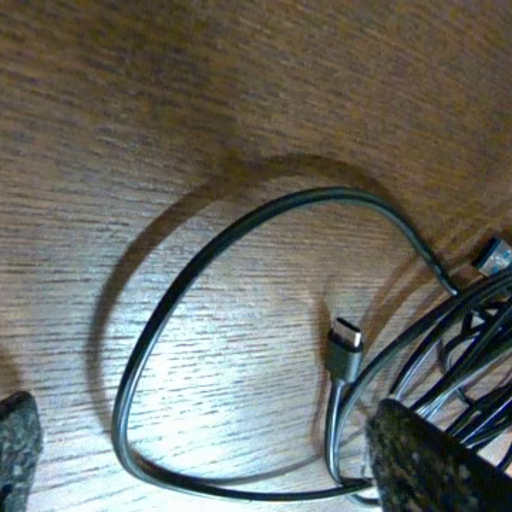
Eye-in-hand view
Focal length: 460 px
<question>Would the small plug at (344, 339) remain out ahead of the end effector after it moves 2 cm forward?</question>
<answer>yep</answer>
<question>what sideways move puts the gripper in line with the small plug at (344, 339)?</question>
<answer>Looks like 4.0 cm right.</answer>
